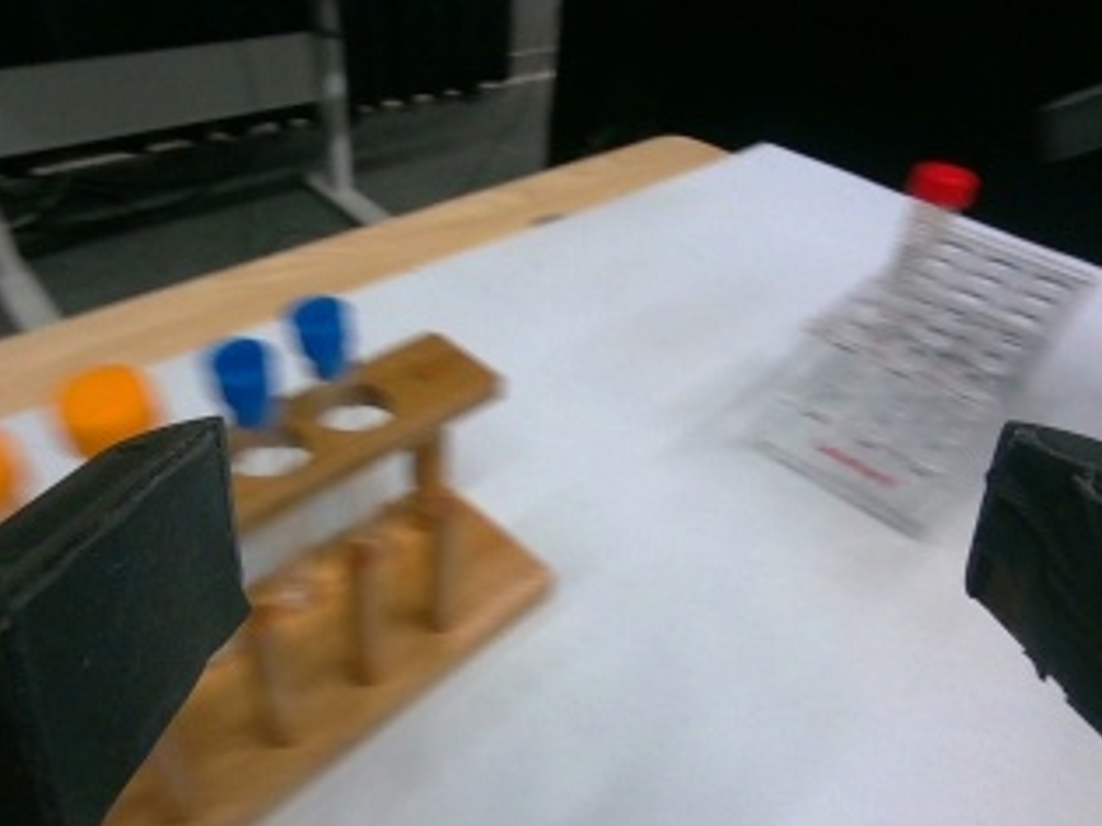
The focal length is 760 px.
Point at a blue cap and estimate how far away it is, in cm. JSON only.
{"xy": [239, 358], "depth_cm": 18.4}
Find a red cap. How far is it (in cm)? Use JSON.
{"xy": [942, 183], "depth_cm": 30.7}
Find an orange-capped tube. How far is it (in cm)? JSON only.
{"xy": [106, 407], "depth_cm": 16.2}
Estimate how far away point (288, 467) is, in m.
0.209
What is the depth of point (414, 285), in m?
0.451
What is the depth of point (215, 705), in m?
0.224
